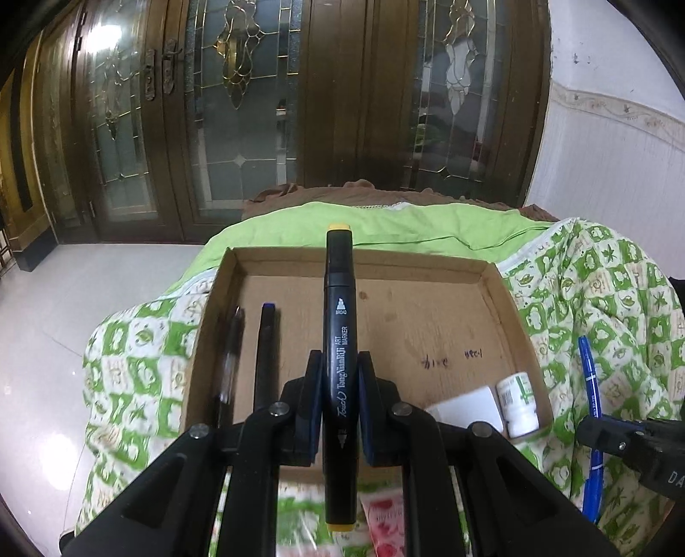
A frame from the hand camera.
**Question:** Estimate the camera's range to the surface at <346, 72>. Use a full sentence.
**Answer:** Along the camera's viewing axis, the surface at <346, 72> is 27.4 in out.

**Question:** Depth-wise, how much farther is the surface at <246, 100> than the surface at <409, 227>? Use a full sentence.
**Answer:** The depth of the surface at <246, 100> minus the depth of the surface at <409, 227> comes out to 18.2 in.

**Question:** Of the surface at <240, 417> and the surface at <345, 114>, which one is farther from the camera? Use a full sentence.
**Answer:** From the camera's viewpoint, the farther of the surface at <345, 114> and the surface at <240, 417> is the surface at <345, 114>.

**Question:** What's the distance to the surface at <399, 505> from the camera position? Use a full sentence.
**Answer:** The depth of the surface at <399, 505> is 5.5 in.

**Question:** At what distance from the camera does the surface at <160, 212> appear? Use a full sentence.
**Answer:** The surface at <160, 212> sits 43.8 in from the camera.

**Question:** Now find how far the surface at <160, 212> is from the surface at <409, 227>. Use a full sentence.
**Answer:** The direct distance between the surface at <409, 227> and the surface at <160, 212> works out to 52.6 in.

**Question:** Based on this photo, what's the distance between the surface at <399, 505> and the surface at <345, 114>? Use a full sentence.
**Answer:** Measured point to point, the surface at <399, 505> and the surface at <345, 114> are 40.7 in apart.

